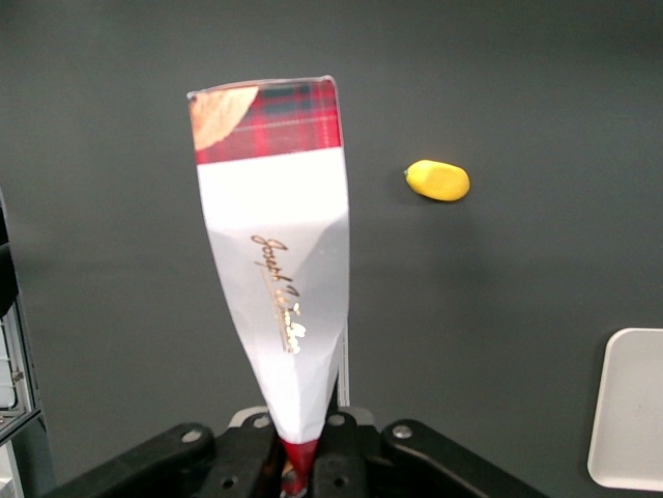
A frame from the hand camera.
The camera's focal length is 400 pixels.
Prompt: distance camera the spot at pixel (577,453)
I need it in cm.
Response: 62.3 cm.

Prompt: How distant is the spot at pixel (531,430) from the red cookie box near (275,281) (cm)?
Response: 65.7 cm.

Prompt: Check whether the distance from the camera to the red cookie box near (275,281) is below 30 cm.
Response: Yes.

